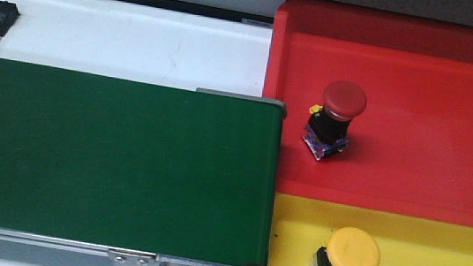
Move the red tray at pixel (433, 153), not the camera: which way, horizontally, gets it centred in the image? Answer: Left
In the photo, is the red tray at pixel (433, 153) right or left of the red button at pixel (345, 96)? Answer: Right
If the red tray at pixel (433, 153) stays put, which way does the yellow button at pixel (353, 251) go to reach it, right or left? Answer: Right
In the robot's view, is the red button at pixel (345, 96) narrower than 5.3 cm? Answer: Yep
